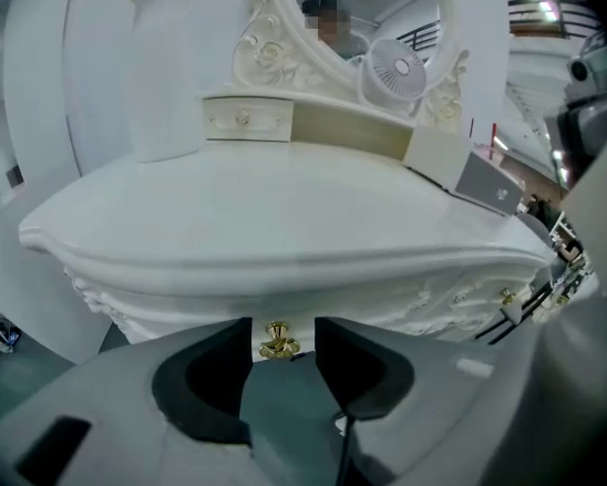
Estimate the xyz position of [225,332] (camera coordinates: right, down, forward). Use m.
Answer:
(-0.035, 0.041, 0.066)

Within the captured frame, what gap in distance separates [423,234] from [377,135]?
1.078ft

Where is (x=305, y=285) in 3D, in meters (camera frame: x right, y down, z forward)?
(0.001, 0.018, 0.071)

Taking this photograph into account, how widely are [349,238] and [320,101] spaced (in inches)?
11.75

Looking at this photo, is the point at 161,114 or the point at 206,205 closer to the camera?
the point at 206,205

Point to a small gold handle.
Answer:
(278, 342)

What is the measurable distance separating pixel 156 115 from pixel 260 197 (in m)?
0.175

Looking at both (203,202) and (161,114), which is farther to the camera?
(161,114)

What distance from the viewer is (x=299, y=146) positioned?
267 millimetres

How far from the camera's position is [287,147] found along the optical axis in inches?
9.52

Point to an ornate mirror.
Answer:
(357, 14)

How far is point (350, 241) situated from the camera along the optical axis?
81 millimetres

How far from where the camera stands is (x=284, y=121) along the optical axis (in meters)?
0.265

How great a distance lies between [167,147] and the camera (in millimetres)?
144

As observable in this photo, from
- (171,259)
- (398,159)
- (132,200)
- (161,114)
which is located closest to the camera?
(171,259)

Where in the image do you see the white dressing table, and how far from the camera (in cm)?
[263,206], 9.5 cm

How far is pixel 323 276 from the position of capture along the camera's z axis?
0.072 meters

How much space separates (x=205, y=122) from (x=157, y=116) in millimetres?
149

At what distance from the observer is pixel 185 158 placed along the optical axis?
0.514ft

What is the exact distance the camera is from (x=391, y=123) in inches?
11.21
